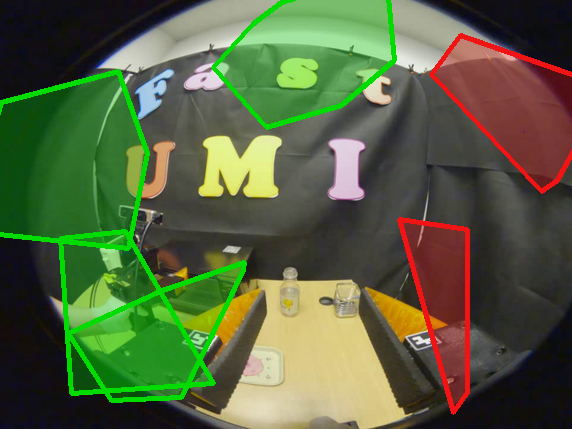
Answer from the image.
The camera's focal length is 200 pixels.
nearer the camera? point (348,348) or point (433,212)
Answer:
Point (348,348).
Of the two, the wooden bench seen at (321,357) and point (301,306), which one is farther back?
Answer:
Point (301,306).
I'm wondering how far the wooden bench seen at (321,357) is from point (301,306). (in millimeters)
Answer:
About 245 mm.
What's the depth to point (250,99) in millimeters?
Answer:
About 719 mm.
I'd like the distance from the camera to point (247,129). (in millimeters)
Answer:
About 741 mm.
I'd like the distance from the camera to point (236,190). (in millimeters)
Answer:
About 766 mm.
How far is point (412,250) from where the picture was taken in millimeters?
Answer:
About 794 mm.
